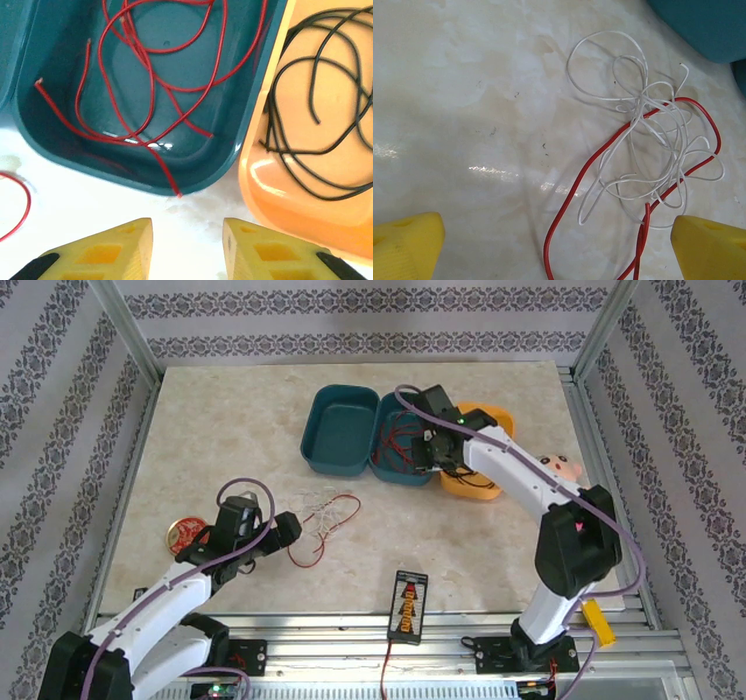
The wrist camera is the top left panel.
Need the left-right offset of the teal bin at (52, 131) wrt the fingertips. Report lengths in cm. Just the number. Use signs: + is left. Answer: 11
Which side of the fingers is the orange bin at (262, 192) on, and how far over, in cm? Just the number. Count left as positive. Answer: -7
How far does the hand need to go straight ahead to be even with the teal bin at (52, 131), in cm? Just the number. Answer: 10
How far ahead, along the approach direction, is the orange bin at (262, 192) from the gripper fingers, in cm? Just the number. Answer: 10
